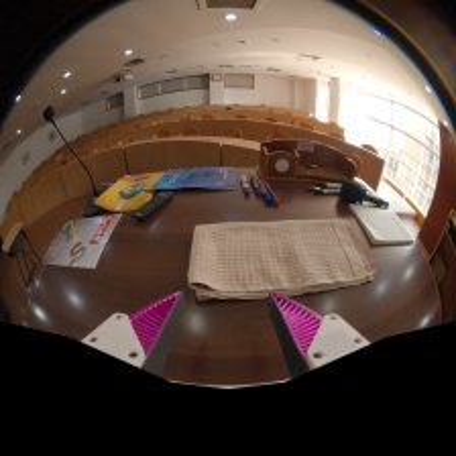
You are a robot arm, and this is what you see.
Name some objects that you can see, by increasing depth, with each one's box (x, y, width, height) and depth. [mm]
- beige checkered cloth: [187, 220, 188, 81], 317 mm
- black remote control: [132, 191, 41, 29], 482 mm
- black gooseneck microphone: [340, 181, 49, 29], 484 mm
- marker pen: [240, 173, 10, 24], 549 mm
- yellow magazine: [94, 173, 69, 39], 555 mm
- brown wooden desk organizer: [259, 138, 97, 43], 567 mm
- blue brochure: [153, 167, 83, 22], 614 mm

